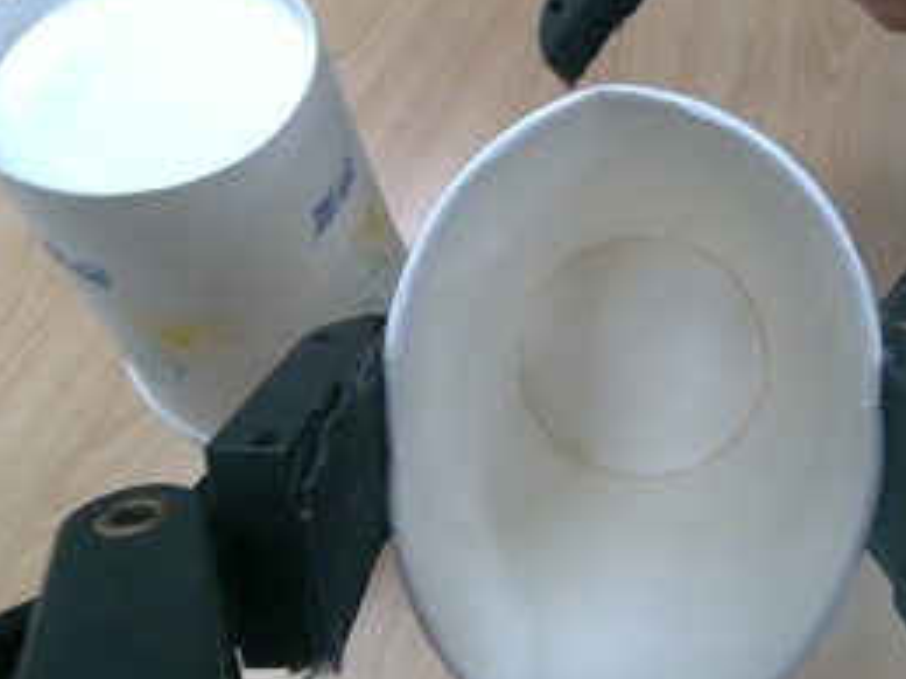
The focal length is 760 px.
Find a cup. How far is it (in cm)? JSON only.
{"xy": [638, 337], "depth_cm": 11.5}
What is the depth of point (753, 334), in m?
0.11
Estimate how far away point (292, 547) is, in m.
0.07
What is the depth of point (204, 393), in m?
0.15
